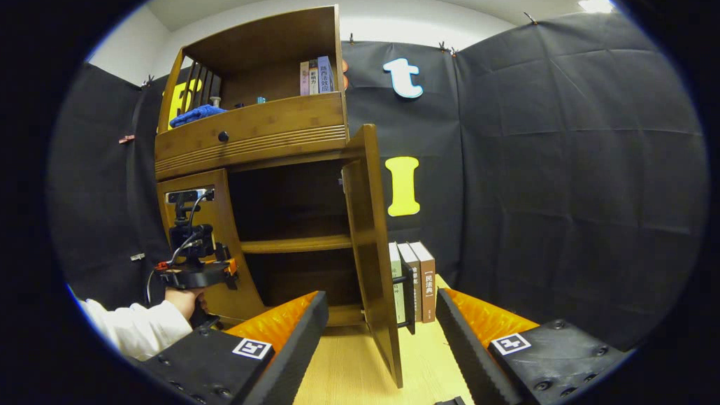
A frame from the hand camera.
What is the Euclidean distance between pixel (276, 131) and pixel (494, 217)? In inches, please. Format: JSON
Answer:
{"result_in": 40.7}
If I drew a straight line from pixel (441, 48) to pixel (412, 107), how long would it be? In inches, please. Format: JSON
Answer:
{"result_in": 22.5}
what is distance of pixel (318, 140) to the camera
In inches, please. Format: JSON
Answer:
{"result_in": 18.3}
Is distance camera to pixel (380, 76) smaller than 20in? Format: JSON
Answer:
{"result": false}
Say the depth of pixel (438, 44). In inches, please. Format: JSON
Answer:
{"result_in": 39.7}
